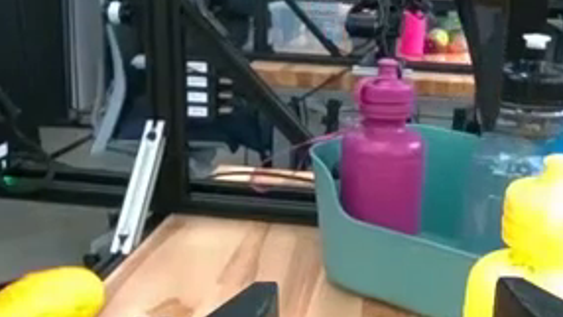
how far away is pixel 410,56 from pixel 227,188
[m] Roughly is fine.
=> 1.2 m
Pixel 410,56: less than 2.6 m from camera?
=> Yep
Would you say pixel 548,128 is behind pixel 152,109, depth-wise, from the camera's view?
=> Nope
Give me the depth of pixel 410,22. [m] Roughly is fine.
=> 1.8 m
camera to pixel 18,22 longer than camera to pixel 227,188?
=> Yep
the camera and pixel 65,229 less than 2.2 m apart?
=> Nope
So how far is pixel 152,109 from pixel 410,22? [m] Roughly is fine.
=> 1.3 m
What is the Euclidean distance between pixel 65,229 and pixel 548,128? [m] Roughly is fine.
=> 2.6 m
